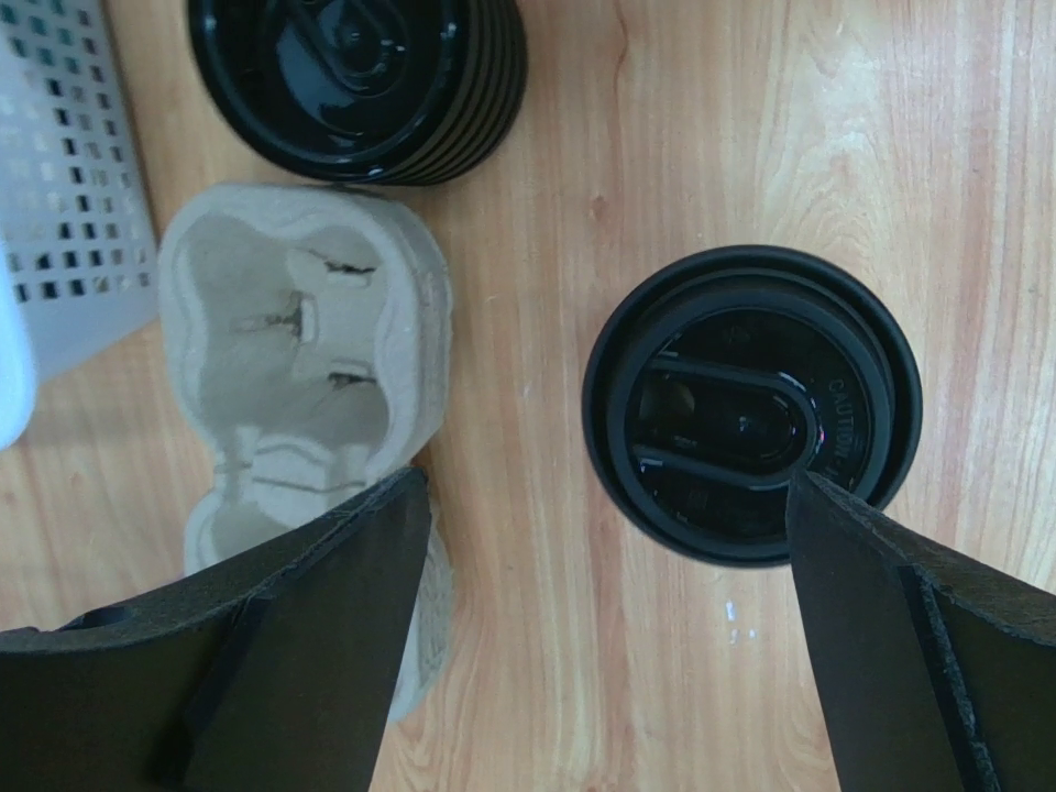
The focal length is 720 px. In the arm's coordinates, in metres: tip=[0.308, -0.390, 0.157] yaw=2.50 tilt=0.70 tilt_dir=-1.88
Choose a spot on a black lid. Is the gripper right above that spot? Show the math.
Black lid: at (750, 404)
Spot straight below the gripper: (645, 447)
Offset right in the picture: about 0.025 m
Offset up in the picture: about 0.011 m
Picture right, in the arm's axes = (cos(yaw), sin(yaw)) = (cos(2.50), sin(2.50)) = (-0.801, 0.598)
Picture up, in the arm's axes = (-sin(yaw), cos(yaw)) = (-0.598, -0.801)
Move = offset right * picture right + offset up * picture up = 0.025 * (-0.801, 0.598) + 0.011 * (-0.598, -0.801) = (-0.027, 0.006) m
Target = tip + move = (0.308, -0.390) + (-0.027, 0.006) = (0.281, -0.384) m
Distance to move = sqrt((-0.027)^2 + 0.006^2) = 0.028 m
Lined up (within 0.02 m)? 0.028 >= 0.02, so no
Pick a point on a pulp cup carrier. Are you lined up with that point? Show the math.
Pulp cup carrier: at (310, 348)
Spot straight below the gripper: (645, 447)
Offset right in the picture: about -0.161 m
Offset up in the picture: about 0.007 m
Picture right, in the arm's axes = (cos(yaw), sin(yaw)) = (cos(2.50), sin(2.50)) = (-0.801, 0.598)
Picture up, in the arm's axes = (-sin(yaw), cos(yaw)) = (-0.598, -0.801)
Move = offset right * picture right + offset up * picture up = -0.161 * (-0.801, 0.598) + 0.007 * (-0.598, -0.801) = (0.125, -0.102) m
Target = tip + move = (0.308, -0.390) + (0.125, -0.102) = (0.433, -0.492) m
Distance to move = sqrt(0.125^2 + (-0.102)^2) = 0.161 m
Lined up (within 0.02 m)? 0.161 >= 0.02, so no
